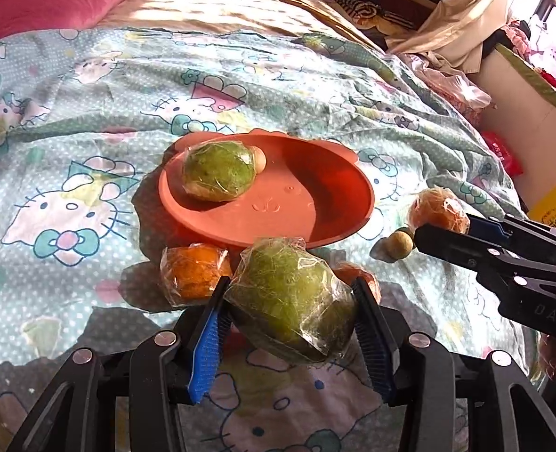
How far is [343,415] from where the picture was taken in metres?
0.146

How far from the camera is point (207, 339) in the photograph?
3.29 inches

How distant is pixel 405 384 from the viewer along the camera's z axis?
0.063 meters

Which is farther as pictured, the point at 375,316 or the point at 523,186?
the point at 523,186

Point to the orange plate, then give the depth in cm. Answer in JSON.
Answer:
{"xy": [329, 216], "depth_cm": 22.5}

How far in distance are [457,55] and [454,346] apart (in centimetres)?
181.4

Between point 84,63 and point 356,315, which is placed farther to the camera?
point 84,63

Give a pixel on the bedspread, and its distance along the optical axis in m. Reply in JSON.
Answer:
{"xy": [56, 141], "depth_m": 0.204}

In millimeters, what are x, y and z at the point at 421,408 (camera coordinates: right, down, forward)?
(32, 42, 50)

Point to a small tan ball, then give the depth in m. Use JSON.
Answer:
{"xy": [400, 242], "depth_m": 0.219}

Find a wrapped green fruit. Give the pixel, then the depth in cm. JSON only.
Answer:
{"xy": [291, 298], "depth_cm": 9.0}

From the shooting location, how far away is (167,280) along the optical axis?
144 millimetres

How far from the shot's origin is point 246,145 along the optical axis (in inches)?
9.80

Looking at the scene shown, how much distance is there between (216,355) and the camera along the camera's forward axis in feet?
0.302

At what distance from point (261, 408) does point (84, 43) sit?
0.499m

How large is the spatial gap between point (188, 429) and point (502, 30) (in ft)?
7.037

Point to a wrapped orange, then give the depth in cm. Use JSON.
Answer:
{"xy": [195, 272], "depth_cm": 14.7}

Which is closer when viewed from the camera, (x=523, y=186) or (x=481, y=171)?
(x=481, y=171)

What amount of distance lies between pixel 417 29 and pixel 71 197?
71.85 inches

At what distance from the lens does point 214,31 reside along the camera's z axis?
0.446 m

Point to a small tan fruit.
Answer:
(259, 159)

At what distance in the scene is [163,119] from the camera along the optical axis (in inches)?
9.19

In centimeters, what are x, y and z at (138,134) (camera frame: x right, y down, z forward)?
(-12.8, -8.2, 23.3)
